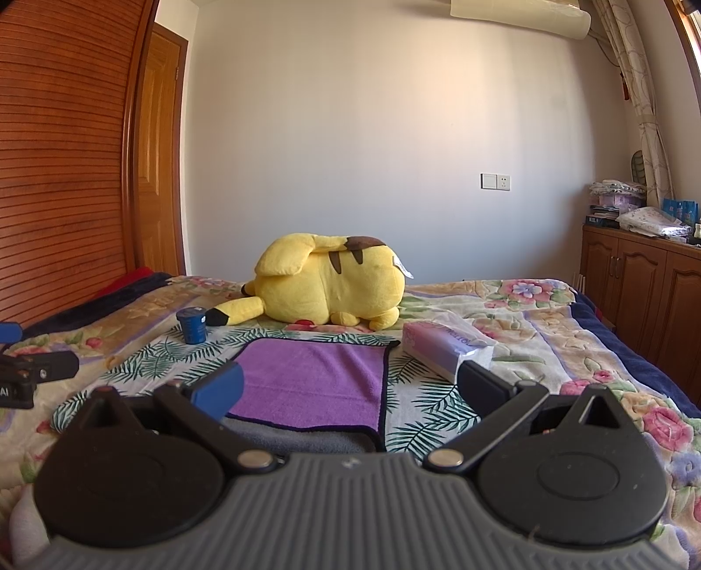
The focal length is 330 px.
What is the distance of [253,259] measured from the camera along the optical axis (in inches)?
76.18

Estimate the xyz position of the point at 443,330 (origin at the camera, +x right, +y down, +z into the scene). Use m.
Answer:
(0.155, 0.071, 0.541)

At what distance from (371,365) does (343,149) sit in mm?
1448

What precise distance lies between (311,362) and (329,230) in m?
1.336

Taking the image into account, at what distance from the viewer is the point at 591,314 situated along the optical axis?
0.781 m

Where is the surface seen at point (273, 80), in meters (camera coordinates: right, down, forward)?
(-0.475, -1.245, 1.618)

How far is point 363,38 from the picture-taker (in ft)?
4.851

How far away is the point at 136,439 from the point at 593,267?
195.6 centimetres

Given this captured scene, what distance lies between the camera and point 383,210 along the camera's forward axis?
5.688ft

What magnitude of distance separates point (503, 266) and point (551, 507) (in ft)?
6.061

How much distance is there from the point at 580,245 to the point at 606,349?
4.301ft

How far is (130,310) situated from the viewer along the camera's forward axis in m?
0.739

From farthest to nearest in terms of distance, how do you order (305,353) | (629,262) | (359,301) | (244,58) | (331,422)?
1. (244,58)
2. (629,262)
3. (359,301)
4. (305,353)
5. (331,422)

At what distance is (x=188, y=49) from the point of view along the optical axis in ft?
5.226

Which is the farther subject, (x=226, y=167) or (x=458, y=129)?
(x=226, y=167)

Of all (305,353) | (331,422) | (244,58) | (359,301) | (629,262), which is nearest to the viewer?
(331,422)

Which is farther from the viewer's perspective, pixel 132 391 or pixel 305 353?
pixel 305 353

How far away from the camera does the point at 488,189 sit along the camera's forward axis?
160.3 centimetres

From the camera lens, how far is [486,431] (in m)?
0.064

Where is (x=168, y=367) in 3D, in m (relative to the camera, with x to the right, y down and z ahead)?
(-0.341, 0.145, 0.517)

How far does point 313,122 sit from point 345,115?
18.6 centimetres

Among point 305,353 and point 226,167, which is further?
point 226,167

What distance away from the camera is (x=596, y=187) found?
1.353 m
